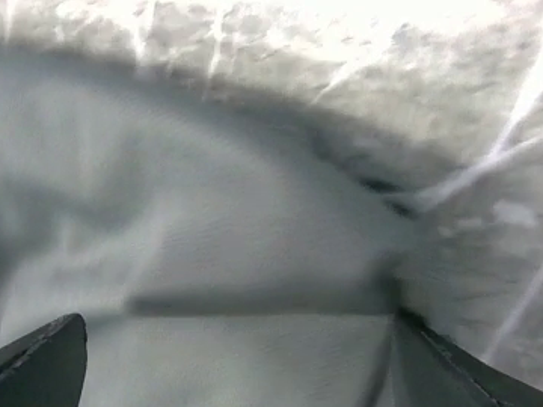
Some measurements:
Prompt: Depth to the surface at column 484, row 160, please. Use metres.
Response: Its depth is about 0.130 metres.

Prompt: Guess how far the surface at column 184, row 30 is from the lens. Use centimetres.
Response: About 16.4 centimetres.

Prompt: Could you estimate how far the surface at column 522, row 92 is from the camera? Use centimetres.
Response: About 12.2 centimetres.

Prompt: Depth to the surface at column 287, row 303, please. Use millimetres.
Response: About 156 millimetres.

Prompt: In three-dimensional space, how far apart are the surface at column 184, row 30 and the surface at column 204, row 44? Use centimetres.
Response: I'd say 0.7 centimetres.

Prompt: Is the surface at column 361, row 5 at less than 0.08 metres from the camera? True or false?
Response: False.

